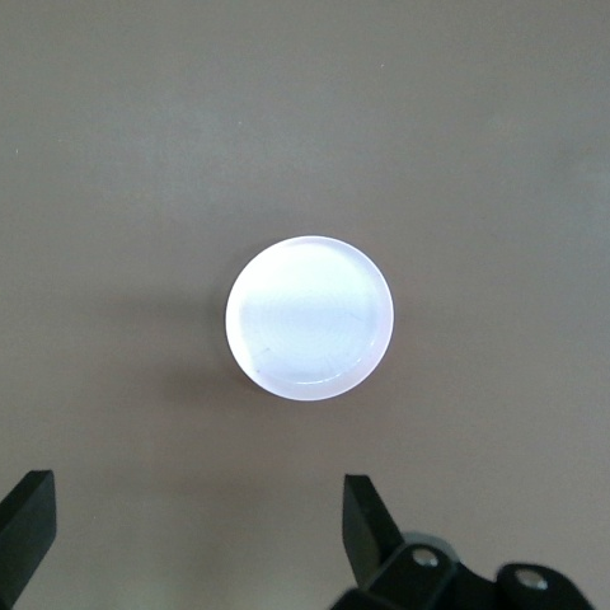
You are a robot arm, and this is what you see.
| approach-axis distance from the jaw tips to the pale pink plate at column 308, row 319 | 39.9 centimeters |
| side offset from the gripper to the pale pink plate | right 9.7 centimeters |
